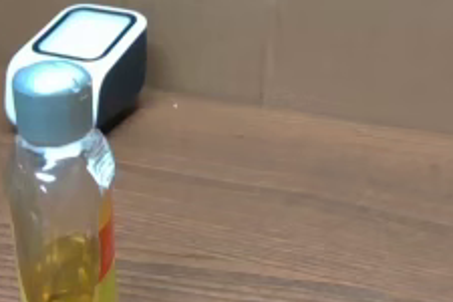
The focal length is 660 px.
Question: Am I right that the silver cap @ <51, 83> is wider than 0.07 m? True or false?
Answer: False

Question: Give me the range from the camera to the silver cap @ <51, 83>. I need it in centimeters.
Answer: About 25.3 cm

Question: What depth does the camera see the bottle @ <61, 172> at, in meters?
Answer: About 0.260 m

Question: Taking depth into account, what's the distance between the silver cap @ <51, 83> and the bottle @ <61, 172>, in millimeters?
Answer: About 36 mm

